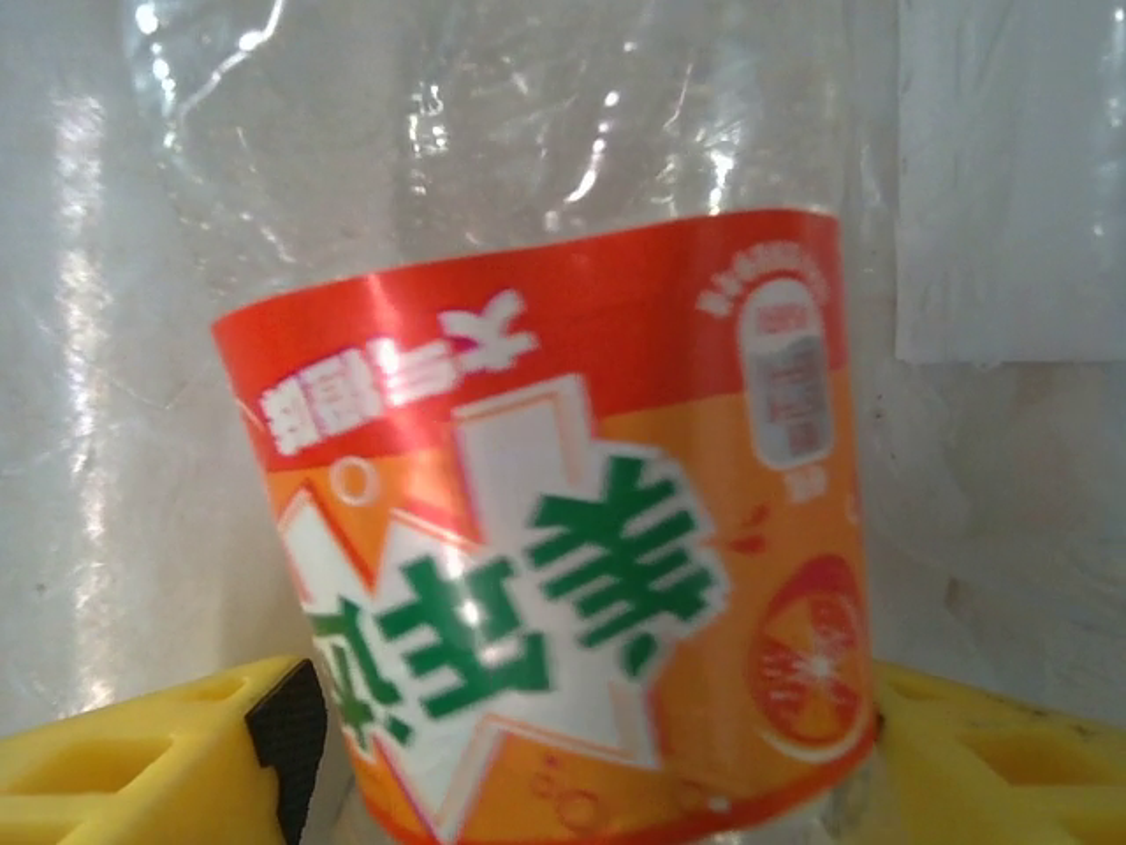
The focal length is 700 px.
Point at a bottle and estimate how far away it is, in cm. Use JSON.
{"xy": [530, 145], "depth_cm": 9.8}
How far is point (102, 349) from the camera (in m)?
0.091
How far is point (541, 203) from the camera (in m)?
0.098
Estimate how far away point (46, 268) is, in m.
0.089
